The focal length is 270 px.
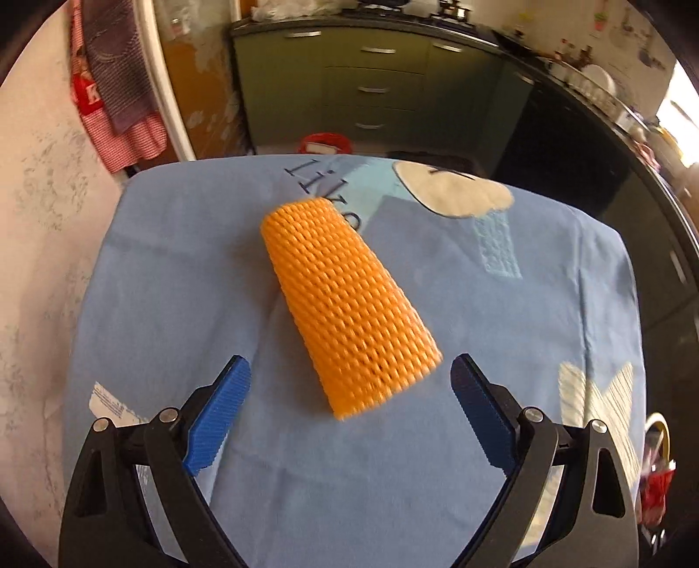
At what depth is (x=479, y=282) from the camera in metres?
0.190

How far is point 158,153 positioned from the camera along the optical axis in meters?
0.645

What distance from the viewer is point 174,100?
523 mm

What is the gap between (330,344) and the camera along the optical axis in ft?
0.460

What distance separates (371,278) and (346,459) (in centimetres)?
10.8

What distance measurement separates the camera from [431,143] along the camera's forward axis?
4.249 feet

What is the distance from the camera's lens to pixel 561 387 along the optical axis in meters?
0.151

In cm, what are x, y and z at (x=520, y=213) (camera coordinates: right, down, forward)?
(16.1, -7.0, 20.7)

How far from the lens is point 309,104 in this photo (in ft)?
3.528

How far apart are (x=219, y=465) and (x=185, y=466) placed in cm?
10.7

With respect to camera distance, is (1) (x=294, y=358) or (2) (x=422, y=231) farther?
(2) (x=422, y=231)

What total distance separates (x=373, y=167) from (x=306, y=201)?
7.6 cm

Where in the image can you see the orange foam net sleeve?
(344,301)

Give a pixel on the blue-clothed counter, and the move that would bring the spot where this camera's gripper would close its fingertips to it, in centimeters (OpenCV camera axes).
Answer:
(393, 459), offset (2.8, 6.6, 0.4)

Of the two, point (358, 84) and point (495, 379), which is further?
point (358, 84)

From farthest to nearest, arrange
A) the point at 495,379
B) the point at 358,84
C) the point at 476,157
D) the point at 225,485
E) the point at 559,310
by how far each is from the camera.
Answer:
the point at 476,157
the point at 358,84
the point at 559,310
the point at 495,379
the point at 225,485

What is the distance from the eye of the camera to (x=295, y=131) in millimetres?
1211

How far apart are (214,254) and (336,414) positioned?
145 mm

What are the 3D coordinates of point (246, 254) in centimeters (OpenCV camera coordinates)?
(-7.5, -2.6, 19.0)
